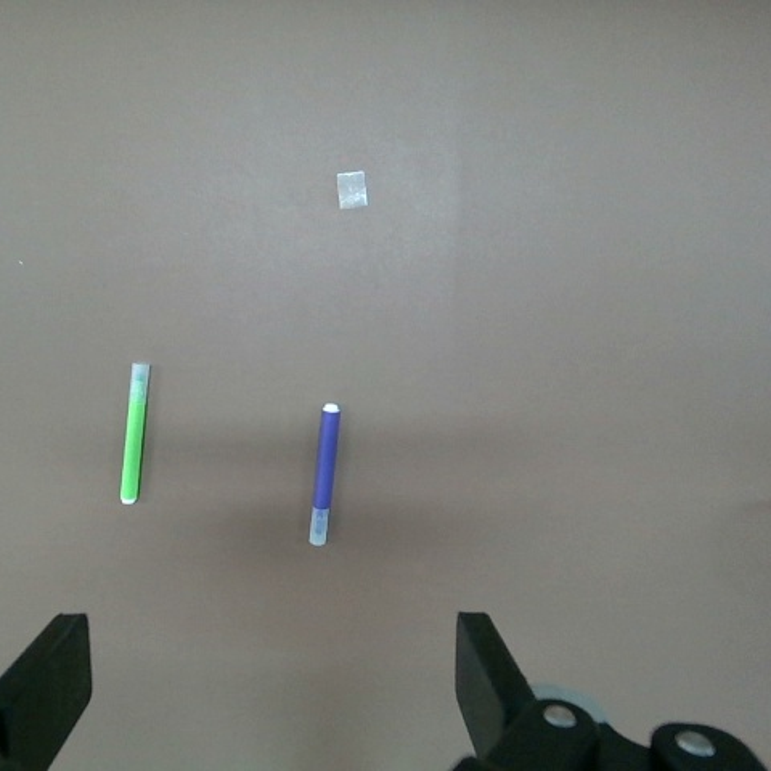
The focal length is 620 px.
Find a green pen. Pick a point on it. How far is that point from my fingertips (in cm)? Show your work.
Where the fingertips would meet: pixel (274, 627), depth ≈ 16.4 cm
Green pen: pixel (134, 431), depth ≈ 57.2 cm
Forward = object depth − fingertip depth = 57.2 − 16.4 = 40.8 cm
Right of the fingertips ≈ -15.4 cm
Down from the fingertips ≈ -2.7 cm
Distance = √(forward² + right² + down²) = √(40.8² + (-15.4)² + (-2.7)²) = 43.7 cm
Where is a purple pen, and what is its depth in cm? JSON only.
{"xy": [323, 473], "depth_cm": 56.9}
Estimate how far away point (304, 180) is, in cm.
53.8
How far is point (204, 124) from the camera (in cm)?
53.4
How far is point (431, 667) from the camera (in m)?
0.597
